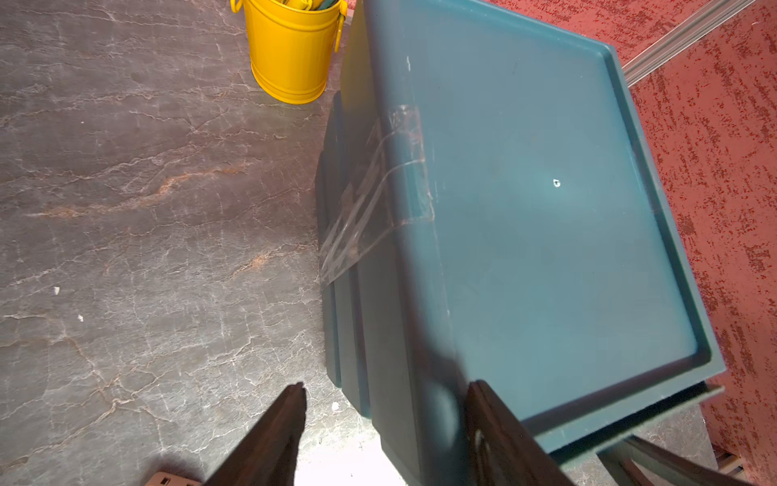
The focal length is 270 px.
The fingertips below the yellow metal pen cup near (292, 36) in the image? Yes.
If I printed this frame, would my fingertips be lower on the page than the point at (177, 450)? No.
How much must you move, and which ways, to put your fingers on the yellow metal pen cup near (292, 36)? Left by 8.9 cm, then up by 13.4 cm, then forward by 25.6 cm.
